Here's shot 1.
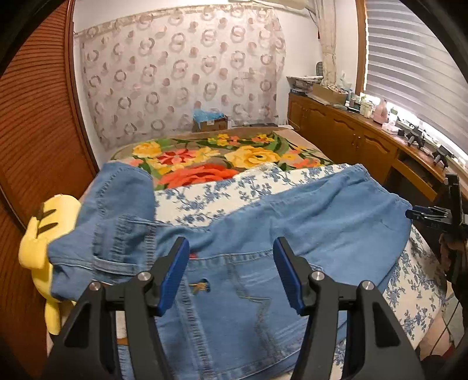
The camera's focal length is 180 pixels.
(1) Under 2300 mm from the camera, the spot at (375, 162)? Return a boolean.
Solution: True
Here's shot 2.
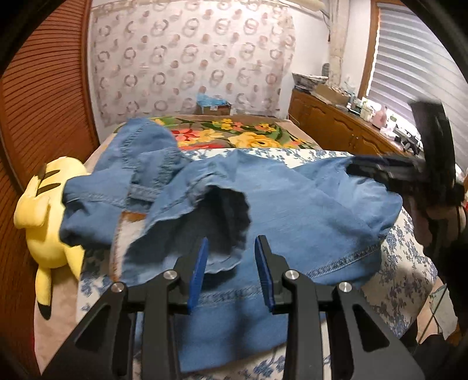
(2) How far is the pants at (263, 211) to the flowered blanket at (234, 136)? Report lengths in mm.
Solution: 955
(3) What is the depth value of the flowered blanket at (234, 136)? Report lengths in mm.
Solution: 1099
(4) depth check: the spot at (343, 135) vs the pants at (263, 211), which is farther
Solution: spot at (343, 135)
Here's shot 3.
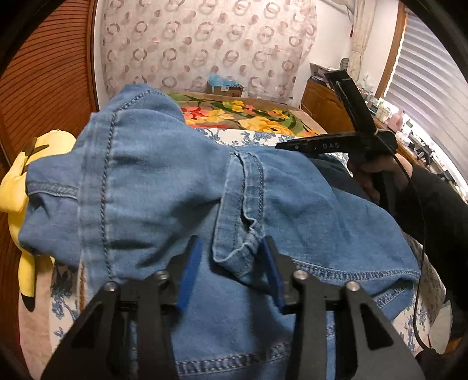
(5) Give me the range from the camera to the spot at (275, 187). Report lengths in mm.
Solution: 137
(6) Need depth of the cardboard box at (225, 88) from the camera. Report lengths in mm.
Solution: 1550
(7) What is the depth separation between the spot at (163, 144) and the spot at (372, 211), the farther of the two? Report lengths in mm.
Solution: 50
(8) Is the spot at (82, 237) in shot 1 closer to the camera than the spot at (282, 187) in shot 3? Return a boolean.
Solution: False
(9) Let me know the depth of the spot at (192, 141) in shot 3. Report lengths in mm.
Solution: 122
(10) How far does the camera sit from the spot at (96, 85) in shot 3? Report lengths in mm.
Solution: 1296
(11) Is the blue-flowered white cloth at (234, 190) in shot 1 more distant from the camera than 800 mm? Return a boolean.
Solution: False
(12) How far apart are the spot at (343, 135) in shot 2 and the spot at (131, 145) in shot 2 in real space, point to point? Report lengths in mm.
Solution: 1686
